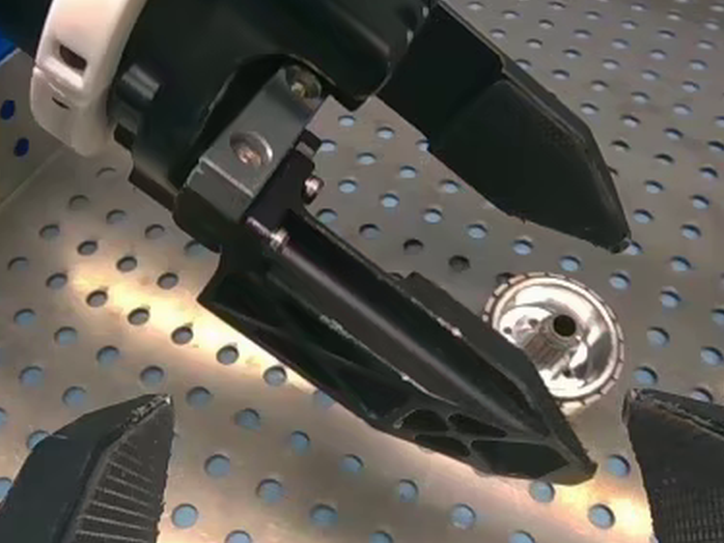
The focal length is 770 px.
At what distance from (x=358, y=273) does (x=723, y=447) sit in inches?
2.89

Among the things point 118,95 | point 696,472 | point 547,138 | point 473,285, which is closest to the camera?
point 696,472

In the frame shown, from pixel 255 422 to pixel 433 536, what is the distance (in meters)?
0.056

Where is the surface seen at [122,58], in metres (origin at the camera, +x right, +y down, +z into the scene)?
(-0.040, -0.036, 0.129)

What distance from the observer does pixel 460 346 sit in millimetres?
144

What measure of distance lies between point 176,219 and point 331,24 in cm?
4.3

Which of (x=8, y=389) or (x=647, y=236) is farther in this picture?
(x=647, y=236)

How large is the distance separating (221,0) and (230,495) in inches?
4.69

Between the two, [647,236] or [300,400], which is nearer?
[300,400]

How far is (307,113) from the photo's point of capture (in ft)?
0.446

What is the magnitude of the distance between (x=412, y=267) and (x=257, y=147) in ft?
0.387

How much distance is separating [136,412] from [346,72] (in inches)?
2.83

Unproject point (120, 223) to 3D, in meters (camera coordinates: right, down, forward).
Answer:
(-0.079, -0.016, 0.247)

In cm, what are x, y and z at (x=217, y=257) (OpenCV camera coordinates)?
(-4.6, -0.4, 24.0)

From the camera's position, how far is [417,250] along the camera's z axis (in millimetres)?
252

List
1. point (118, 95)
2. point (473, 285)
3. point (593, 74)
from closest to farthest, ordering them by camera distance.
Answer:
point (118, 95)
point (473, 285)
point (593, 74)

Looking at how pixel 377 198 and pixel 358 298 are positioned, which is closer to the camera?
pixel 358 298

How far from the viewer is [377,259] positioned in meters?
0.245

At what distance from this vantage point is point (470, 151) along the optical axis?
19.7 centimetres

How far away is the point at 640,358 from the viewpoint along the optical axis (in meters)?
0.228

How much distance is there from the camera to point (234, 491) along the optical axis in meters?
0.191

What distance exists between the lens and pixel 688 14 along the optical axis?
13.98 inches

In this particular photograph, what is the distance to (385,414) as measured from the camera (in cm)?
15.4
